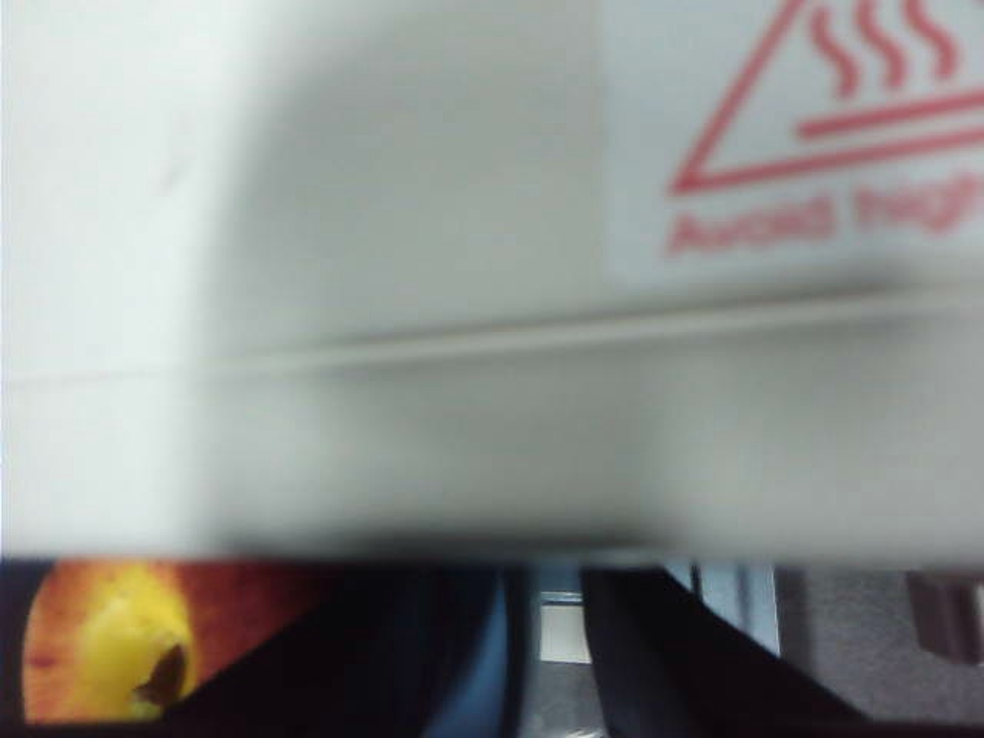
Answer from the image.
**Leave the rightmost of the two items and take the other. Which one gets taken, the apple at x=106, y=640 or the red heat-warning label at x=831, y=137?**
The apple

**Scanning the photo from the right edge inward, does the red heat-warning label at x=831, y=137 show up earlier than the apple at x=106, y=640?**
Yes

**Viewed upside down, would the apple at x=106, y=640 look lower in the photo than the red heat-warning label at x=831, y=137?**
No

